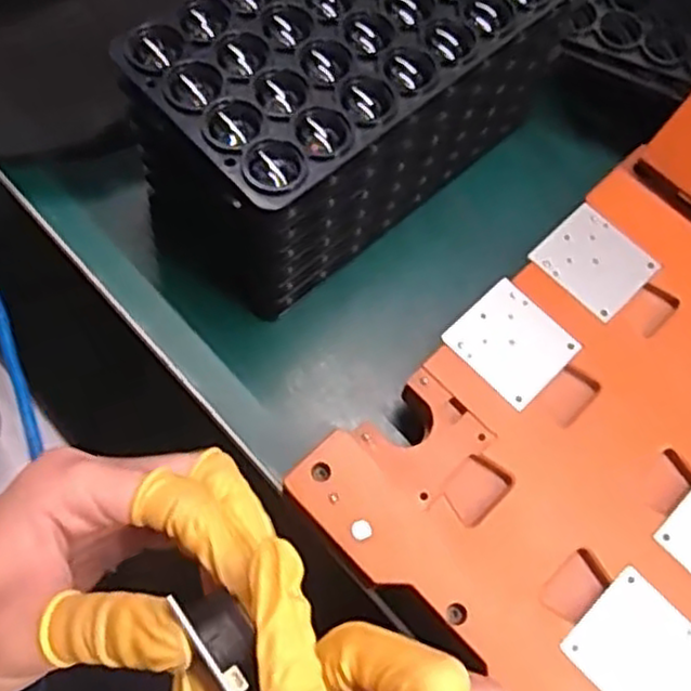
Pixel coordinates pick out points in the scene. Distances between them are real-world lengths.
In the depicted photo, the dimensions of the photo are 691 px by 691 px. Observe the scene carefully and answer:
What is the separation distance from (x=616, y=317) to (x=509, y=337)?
52 mm

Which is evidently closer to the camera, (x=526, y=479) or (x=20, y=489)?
(x=20, y=489)

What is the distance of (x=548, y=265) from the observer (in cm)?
35.4

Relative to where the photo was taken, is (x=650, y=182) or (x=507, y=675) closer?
(x=507, y=675)

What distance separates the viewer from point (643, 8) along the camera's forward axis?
392 mm

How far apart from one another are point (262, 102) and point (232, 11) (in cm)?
4.6

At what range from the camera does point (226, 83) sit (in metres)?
0.292

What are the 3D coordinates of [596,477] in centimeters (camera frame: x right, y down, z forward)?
(10.6, 5.5, 32.2)

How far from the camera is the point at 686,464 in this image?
0.326 m

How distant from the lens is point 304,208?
11.61 inches

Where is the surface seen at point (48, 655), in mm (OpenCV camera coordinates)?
(-83, 87, 213)

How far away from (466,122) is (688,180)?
108mm

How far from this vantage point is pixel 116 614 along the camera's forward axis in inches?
8.09

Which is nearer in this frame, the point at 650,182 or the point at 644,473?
the point at 644,473

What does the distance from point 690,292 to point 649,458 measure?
0.085 m

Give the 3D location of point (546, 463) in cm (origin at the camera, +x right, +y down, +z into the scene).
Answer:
(8.5, 4.9, 32.2)

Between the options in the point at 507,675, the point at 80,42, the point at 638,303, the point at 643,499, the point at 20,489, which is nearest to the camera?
the point at 20,489

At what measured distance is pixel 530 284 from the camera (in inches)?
13.74

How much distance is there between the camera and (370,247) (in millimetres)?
392

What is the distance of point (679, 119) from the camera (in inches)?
13.87

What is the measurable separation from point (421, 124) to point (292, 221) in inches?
3.01

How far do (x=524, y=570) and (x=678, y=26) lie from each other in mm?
285

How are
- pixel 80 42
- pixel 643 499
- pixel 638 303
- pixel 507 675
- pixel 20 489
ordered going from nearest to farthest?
pixel 20 489
pixel 507 675
pixel 643 499
pixel 638 303
pixel 80 42
